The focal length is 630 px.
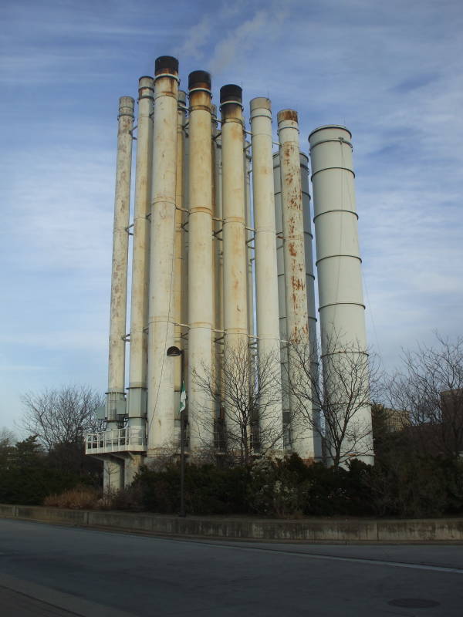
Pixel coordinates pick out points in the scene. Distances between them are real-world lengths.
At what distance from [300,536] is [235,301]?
69.7 ft

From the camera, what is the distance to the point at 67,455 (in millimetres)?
51656

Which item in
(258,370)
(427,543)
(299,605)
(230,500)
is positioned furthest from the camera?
(258,370)

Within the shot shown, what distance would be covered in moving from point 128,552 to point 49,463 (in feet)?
133

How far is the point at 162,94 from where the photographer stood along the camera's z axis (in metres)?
38.2

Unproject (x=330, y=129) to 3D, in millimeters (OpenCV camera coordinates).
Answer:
(6438, -11648, 40625)

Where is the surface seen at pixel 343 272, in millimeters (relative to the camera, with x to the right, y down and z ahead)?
(6682, -2150, 37500)

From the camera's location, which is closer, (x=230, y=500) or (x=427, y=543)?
(x=427, y=543)

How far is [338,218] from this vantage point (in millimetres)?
38344

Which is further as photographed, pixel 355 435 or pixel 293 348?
pixel 293 348

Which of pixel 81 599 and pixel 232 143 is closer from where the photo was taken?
pixel 81 599

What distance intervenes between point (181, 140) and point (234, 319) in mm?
13386

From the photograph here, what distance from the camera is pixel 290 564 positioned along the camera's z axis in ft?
38.9

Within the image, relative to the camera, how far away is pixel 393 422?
65375 millimetres

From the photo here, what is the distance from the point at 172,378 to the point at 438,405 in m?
14.1

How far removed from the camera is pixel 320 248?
38.9 meters

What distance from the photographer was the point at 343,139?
40594mm

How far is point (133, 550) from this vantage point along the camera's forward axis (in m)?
14.6

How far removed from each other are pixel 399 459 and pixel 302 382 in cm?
1710

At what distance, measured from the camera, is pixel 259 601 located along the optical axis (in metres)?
8.35

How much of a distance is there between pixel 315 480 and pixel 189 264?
19.5 metres

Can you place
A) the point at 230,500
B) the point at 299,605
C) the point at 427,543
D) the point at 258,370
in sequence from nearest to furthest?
the point at 299,605
the point at 427,543
the point at 230,500
the point at 258,370

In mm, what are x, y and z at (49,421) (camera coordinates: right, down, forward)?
(-17399, 10778, 59656)
